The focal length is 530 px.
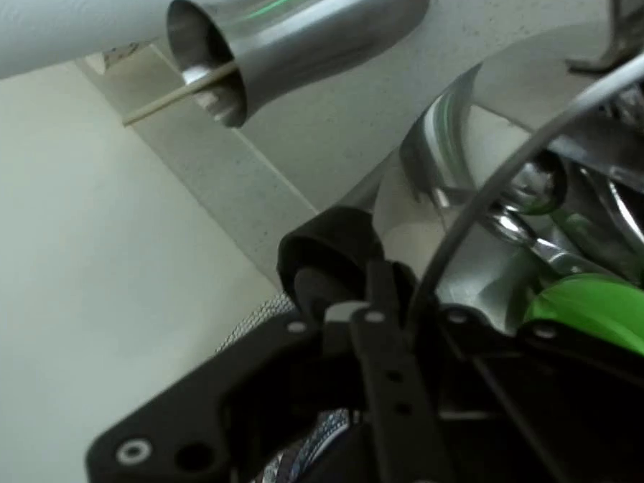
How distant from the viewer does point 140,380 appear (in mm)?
555

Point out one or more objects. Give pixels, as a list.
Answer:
- green stuff (619, 316)

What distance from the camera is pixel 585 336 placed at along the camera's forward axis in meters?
0.122

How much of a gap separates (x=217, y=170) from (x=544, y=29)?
46.4 cm

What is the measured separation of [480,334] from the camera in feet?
0.404

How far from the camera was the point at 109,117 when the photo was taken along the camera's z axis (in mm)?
722

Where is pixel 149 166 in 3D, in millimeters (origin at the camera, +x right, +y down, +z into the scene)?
(-230, -100, 689)

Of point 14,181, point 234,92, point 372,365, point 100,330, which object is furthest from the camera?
point 14,181

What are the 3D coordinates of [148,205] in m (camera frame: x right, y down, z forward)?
(-0.222, -0.046, 0.660)

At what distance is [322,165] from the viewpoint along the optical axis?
0.592 m

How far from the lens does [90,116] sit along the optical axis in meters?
0.718

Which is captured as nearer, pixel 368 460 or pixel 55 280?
pixel 368 460

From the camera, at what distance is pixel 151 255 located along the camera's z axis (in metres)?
0.627

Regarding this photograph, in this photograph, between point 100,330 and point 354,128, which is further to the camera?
point 100,330

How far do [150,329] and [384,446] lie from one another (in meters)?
0.548

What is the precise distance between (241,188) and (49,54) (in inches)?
14.18

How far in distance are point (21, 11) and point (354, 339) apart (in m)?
0.306

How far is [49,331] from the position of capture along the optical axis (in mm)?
569
